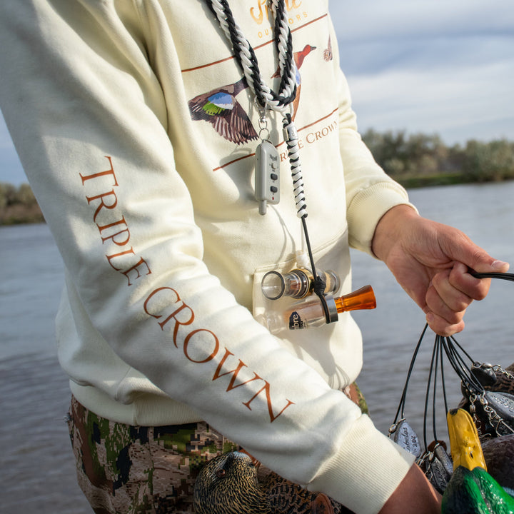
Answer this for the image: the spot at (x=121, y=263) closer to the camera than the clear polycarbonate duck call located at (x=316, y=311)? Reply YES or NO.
YES.
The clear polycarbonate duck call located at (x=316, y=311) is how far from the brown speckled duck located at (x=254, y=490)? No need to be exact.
About 24 centimetres.
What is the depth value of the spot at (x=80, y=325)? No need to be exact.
About 103 centimetres.
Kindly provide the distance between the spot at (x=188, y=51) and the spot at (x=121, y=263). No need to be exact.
About 27 centimetres.
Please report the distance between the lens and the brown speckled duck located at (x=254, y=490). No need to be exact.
About 97 centimetres.
